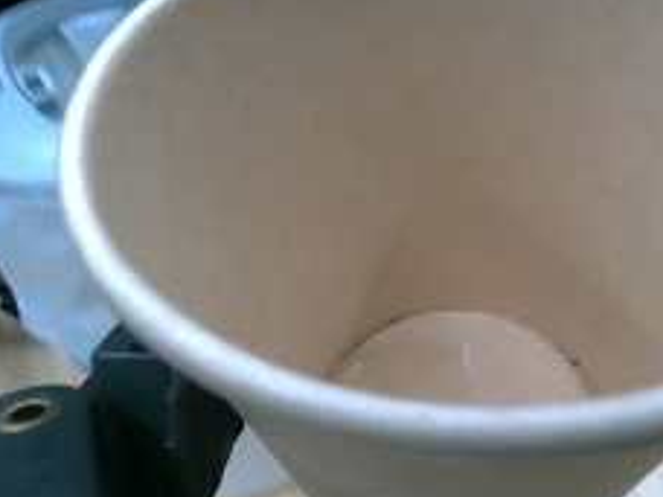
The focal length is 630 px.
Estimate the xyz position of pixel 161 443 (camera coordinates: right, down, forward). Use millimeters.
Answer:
(-19, 22, 74)

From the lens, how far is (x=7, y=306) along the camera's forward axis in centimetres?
49.2

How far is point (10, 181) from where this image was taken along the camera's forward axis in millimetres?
215

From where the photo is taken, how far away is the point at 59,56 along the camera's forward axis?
13.22 inches

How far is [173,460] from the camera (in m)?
0.075

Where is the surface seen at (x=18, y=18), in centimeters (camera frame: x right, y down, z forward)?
(-14.8, -11.0, 31.4)

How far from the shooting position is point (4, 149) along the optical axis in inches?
8.69

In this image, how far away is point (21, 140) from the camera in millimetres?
222

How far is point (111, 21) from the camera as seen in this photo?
34.7 cm

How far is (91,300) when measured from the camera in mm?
247

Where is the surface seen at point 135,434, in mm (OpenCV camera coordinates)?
(-22, 21, 74)

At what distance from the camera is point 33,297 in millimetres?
257
